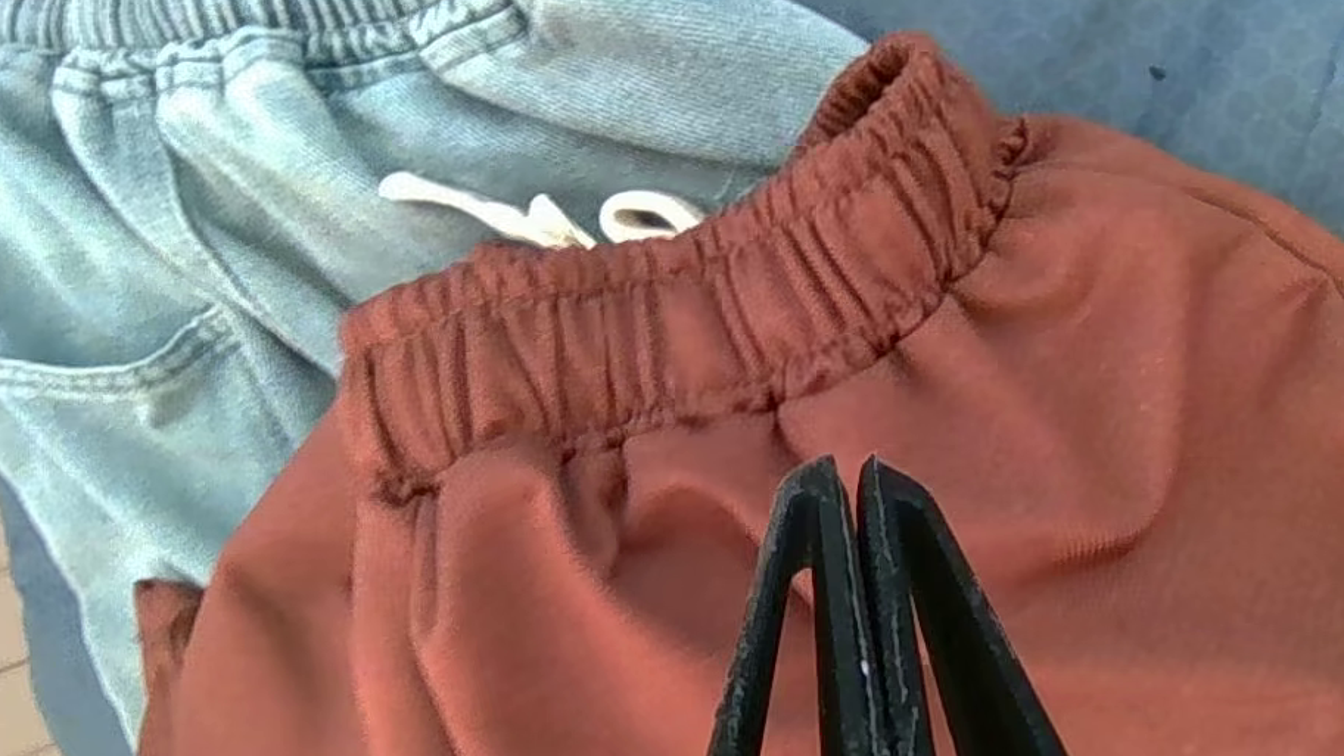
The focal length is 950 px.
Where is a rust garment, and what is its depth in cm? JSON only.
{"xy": [1330, 566], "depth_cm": 18.4}
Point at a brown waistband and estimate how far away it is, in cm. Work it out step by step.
Position in the image: (569, 345)
Endpoints: (359, 463), (1021, 128)
Size in the image = √((1021 − 359)² + (463 − 128)²) = 742 px
Real size ≈ 14.7 cm
Depth = focal length × real size / size in the image = 950 × 14.7 / 742 = 18.8 cm
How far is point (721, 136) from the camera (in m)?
0.211
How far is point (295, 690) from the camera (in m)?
0.258
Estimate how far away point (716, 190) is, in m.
0.231
